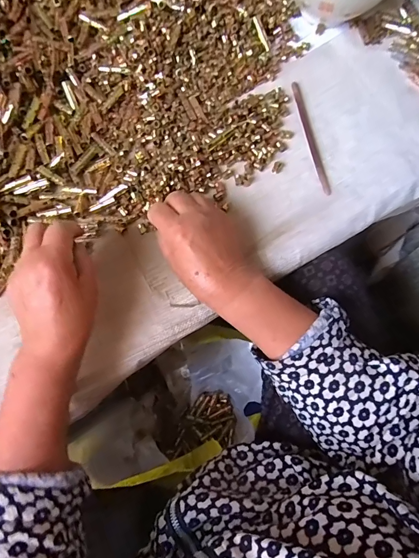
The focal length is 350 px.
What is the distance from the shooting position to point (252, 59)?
0.44 meters

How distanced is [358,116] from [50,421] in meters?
0.45

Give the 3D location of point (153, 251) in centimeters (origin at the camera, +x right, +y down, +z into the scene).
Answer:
(-6.1, -3.0, 38.3)

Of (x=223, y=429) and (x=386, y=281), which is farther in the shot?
(x=386, y=281)

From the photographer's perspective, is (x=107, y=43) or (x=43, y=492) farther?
(x=107, y=43)

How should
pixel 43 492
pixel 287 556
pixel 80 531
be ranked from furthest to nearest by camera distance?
pixel 80 531 → pixel 43 492 → pixel 287 556

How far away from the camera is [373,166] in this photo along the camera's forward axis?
1.299 ft

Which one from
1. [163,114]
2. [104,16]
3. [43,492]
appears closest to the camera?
[43,492]

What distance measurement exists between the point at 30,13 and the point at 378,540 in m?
0.69

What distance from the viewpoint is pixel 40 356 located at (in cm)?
28.2

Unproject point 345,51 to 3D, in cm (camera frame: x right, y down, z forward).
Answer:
(16.9, -28.2, 44.2)

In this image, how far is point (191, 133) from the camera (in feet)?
1.36

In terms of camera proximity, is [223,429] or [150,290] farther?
[223,429]

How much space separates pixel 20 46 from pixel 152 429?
60.2 cm

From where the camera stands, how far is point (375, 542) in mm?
231

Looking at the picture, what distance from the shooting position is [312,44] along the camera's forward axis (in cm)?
44.9

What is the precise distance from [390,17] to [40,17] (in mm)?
455

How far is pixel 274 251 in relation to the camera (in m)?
0.38

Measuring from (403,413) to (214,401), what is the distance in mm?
367

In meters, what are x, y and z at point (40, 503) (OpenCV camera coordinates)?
(-0.122, 0.162, 0.254)

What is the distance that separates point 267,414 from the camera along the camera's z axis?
0.42 metres

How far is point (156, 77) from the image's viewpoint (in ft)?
1.40

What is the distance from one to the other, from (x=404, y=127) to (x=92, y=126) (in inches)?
14.36
